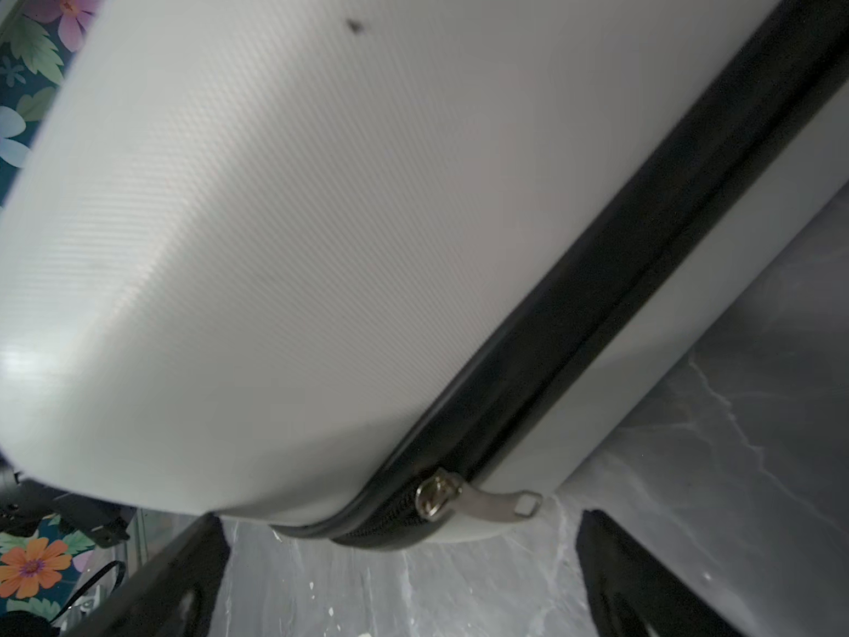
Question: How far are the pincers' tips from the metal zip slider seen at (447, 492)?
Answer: 2.0 cm

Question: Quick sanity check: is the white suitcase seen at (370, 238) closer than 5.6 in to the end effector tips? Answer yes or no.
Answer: yes

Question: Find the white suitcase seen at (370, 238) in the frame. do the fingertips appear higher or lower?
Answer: lower

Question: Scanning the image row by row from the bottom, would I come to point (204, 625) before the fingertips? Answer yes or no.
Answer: yes

